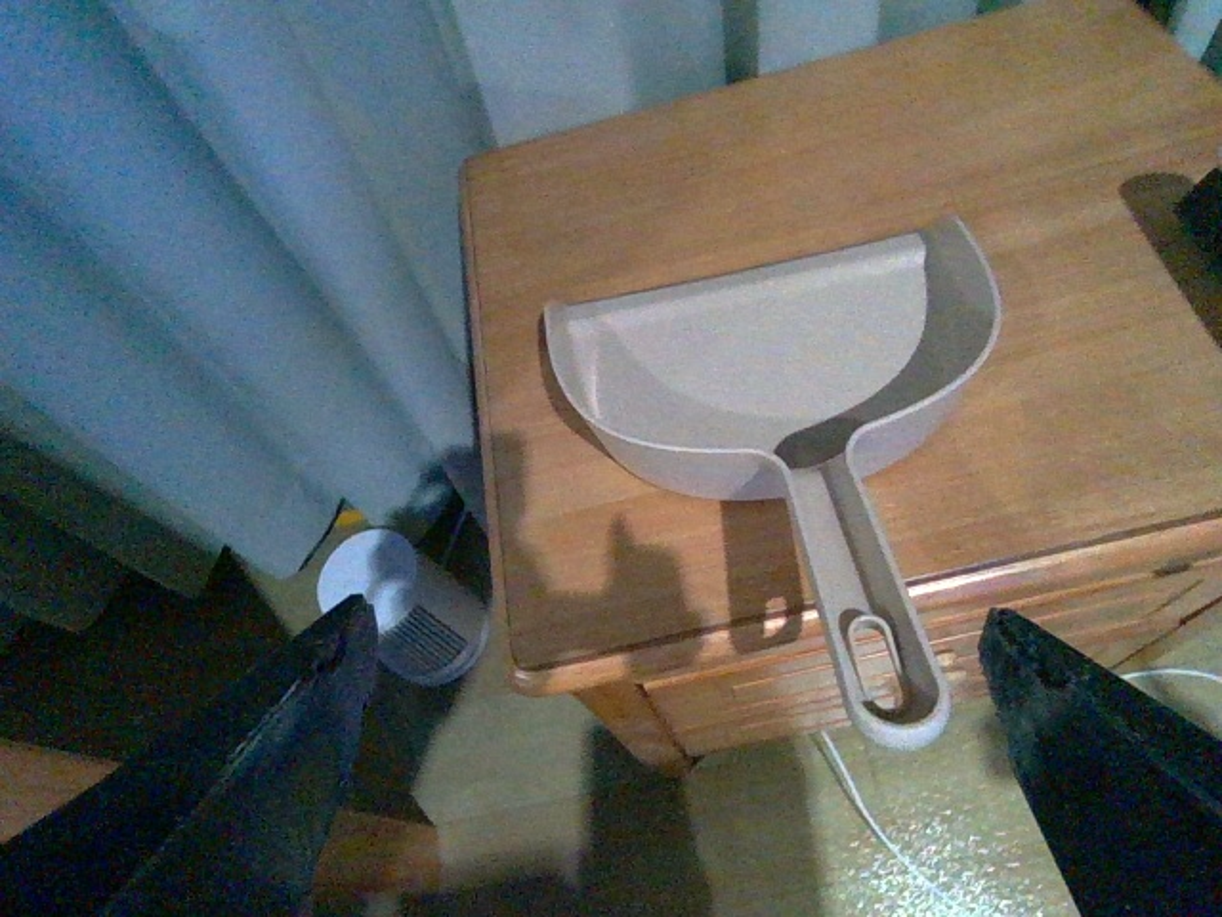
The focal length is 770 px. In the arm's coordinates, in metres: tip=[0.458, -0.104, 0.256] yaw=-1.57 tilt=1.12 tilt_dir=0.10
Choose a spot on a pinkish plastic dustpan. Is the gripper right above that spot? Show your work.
Pinkish plastic dustpan: at (764, 365)
Where the gripper would land: (739, 858)
Error right in the image ≈ 0.034 m
Error up in the image ≈ 0.240 m
Image right, in the arm's axes = (cos(yaw), sin(yaw)) = (cos(-1.57), sin(-1.57)) = (0.001, -1.000)
Image up, in the arm's axes = (-sin(yaw), cos(yaw)) = (1.000, 0.001)
Move = error right * image right + error up * image up = 0.034 * (0.001, -1.000) + 0.240 * (1.000, 0.001) = (0.240, -0.034) m
New position = tip + move = (0.458, -0.104) + (0.240, -0.034) = (0.698, -0.138) m
Length of the move = sqrt(0.240^2 + (-0.034)^2) = 0.242 m
Lined up (within 0.02 m)? 0.242 >= 0.02, so no
